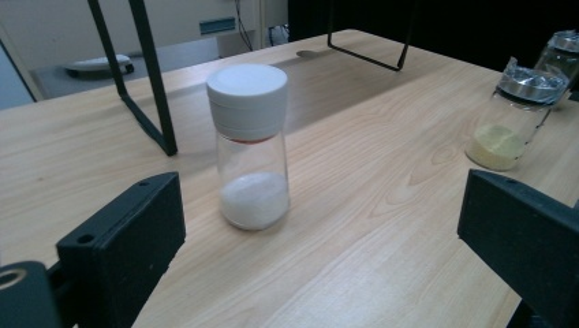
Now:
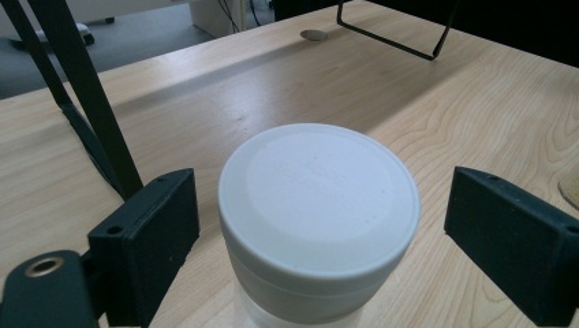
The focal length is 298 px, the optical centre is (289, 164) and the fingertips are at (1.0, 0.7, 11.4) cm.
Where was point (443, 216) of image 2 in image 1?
[372, 161]
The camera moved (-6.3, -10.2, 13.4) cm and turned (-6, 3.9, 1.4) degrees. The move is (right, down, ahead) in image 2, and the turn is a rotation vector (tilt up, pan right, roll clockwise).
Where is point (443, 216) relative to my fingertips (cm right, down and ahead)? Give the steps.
Match in image 1: (372, 161)
Lens distortion: small
With the camera's turn undone = (372, 161) rotated by (6, -3.9, -1.4) degrees = (351, 128)
Parallax in x = 351 - 443 = -92 px
Pixels from centre = 351 - 289 = 62 px
Depth = (focal length * move right - pixels from centre * move ahead) / parallax = (298 * (-6.3) - 62 * 13.4) / (-92) = (-1877.4 - 830.8) / (-92) = -2708.2 / (-92) = 29.4 cm
Right of the camera = (x - centre x) * depth / focal length = (443 - 289) * 29.4 / 298 = 15.2 cm
Down from the camera = (y - centre y) * depth / focal length = (216 - 164) * 29.4 / 298 = 5.1 cm
From the fingertips = (right, down, depth) - fingertips = (15.2, 5.1, 29.4) - (1.0, 0.7, 11.4) = (14.2, 4.4, 18.0) cm
Between the fingers? no
